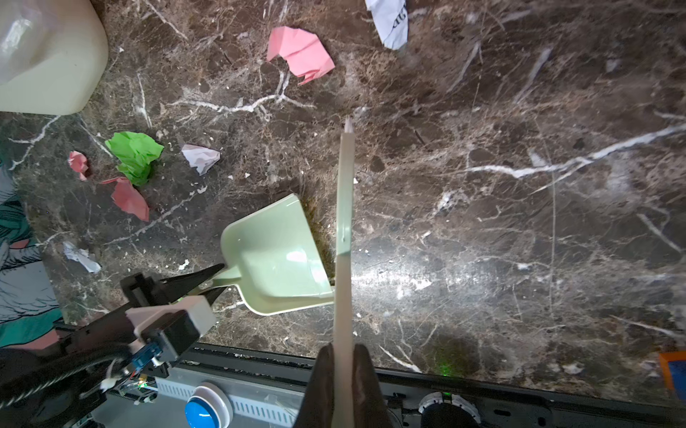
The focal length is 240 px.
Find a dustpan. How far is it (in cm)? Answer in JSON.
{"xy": [277, 274], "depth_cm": 33.0}
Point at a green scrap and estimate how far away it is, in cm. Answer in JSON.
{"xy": [134, 147], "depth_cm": 35.7}
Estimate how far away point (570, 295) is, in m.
0.225
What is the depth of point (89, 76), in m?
0.358
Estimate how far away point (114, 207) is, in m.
0.432
